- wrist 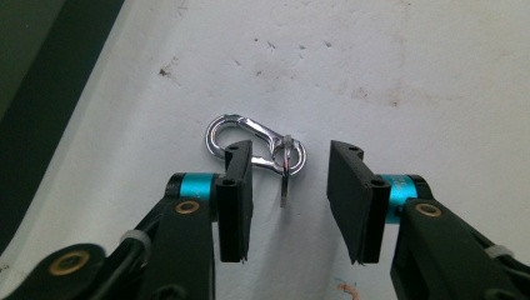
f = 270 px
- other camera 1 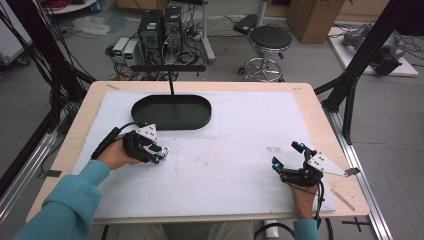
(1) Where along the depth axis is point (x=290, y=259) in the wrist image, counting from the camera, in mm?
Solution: About 118 mm.
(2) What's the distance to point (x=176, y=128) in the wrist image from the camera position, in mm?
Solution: About 134 mm.
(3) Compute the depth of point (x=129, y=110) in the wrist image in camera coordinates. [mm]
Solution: About 137 mm.
